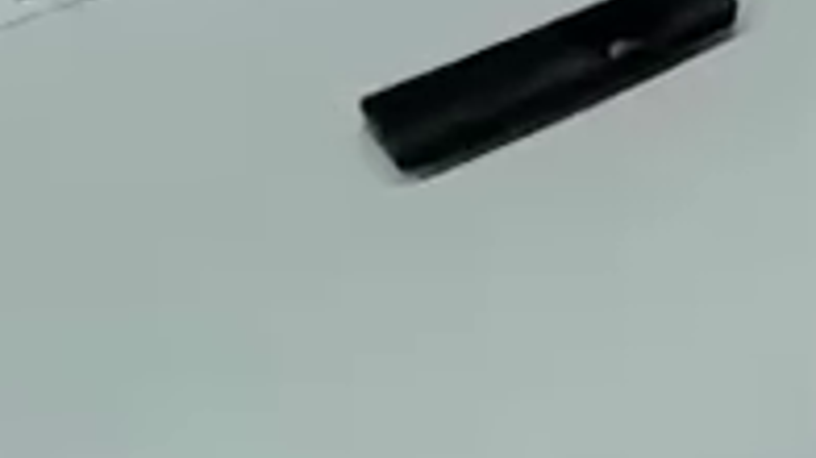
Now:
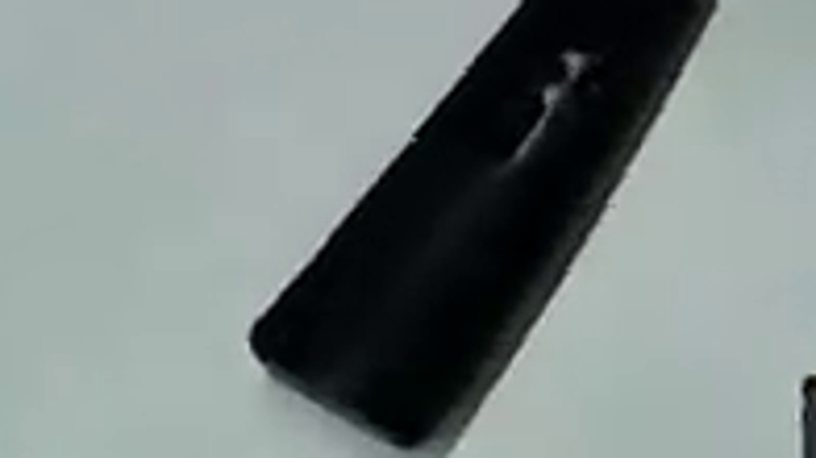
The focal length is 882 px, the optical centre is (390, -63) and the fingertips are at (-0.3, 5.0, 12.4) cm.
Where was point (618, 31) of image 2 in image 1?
[655, 40]
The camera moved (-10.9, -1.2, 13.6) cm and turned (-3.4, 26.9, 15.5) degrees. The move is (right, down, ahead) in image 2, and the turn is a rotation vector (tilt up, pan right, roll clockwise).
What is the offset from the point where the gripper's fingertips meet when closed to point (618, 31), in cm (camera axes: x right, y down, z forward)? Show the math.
Match in image 1: (655, 40)
Lens distortion: small
Corrected for the turn = (655, 40) rotated by (3.4, -26.9, -15.5) degrees = (247, -32)
Parallax in x = 247 − 618 = -371 px
Pixels from centre = 247 − 390 = -143 px
Depth = (focal length × move right − pixels from centre × move ahead) / parallax = (882 × (-10.9) − (-143) × 13.6) / (-371) = (-9613.8 − (-1944.8)) / (-371) = -7669 / (-371) = 20.7 cm
Right of the camera ≈ 5.5 cm
Down from the camera ≈ 2.3 cm
Offset = (right, down, depth) − fingertips = (5.5, 2.3, 20.7) − (-0.3, 5.0, 12.4) = (5.8, -2.7, 8.3) cm
If I closed now, would that point be between the fingertips? no
